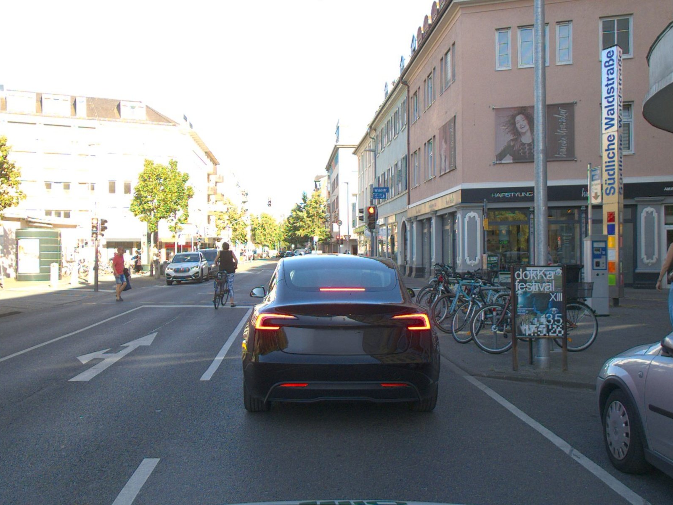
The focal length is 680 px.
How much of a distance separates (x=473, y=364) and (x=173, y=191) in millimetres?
37294

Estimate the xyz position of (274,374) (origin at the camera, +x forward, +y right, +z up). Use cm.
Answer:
(571, -52, -98)

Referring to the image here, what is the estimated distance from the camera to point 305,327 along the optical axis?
5.74m

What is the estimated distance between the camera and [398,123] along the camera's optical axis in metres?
43.7

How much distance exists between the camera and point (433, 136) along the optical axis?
33.2 metres

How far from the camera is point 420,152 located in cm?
3627

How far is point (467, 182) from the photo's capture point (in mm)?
27533

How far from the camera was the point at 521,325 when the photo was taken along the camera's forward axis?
864 cm

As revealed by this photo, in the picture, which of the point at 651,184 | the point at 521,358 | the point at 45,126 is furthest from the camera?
the point at 45,126

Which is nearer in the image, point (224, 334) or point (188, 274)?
point (224, 334)

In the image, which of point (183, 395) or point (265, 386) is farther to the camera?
point (183, 395)

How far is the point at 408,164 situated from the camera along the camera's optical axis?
39.7m

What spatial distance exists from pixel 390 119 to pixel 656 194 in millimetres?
23582

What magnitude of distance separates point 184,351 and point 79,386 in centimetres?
270

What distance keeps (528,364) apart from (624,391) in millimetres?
4136

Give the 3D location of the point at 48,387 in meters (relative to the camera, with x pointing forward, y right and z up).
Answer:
(7.67, -3.29, -1.47)

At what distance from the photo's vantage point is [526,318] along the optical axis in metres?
8.66

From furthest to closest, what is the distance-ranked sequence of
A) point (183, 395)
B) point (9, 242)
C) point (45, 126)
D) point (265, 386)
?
point (45, 126), point (9, 242), point (183, 395), point (265, 386)

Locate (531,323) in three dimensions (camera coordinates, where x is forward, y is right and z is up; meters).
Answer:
(8.64, 2.45, -0.85)

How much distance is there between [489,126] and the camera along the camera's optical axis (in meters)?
27.3

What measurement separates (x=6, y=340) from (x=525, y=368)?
9.26 meters

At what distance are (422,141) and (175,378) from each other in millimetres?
29477

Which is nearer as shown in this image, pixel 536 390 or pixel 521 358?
pixel 536 390
